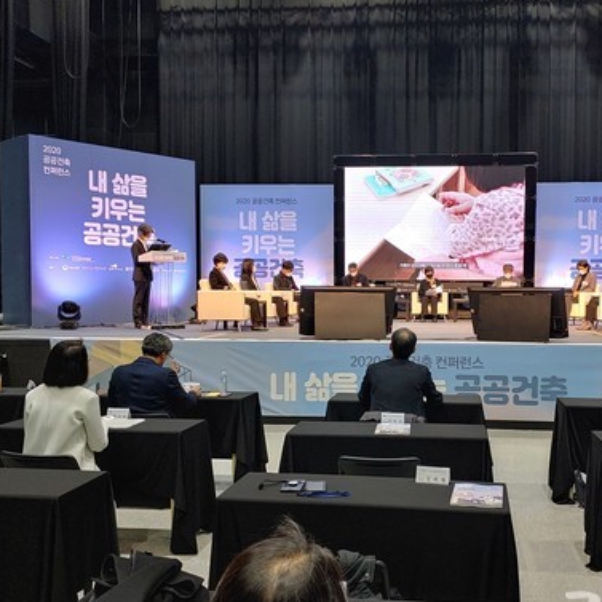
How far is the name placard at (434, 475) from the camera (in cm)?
326.2
